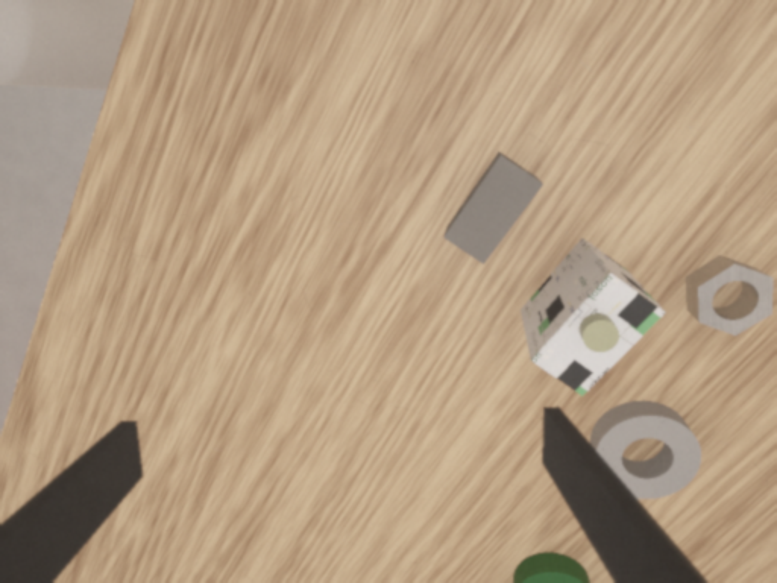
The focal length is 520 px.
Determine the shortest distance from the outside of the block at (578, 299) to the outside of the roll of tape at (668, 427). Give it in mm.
62 mm
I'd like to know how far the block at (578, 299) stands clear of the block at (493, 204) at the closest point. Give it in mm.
44 mm
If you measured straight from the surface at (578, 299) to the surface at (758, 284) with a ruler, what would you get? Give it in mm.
116 mm
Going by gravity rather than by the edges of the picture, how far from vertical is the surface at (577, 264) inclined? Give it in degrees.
0°
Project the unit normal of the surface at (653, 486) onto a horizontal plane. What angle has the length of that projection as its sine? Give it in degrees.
1°
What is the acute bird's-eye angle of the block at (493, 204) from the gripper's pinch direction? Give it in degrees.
56°
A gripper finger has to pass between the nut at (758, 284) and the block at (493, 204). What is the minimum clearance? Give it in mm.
110 mm
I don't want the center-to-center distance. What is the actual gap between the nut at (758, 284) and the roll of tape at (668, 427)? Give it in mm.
65 mm
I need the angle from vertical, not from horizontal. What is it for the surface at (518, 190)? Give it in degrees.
90°
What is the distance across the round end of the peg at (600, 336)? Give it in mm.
17 mm
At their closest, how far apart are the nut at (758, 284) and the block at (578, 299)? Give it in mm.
35 mm
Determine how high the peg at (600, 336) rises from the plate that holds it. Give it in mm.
10 mm
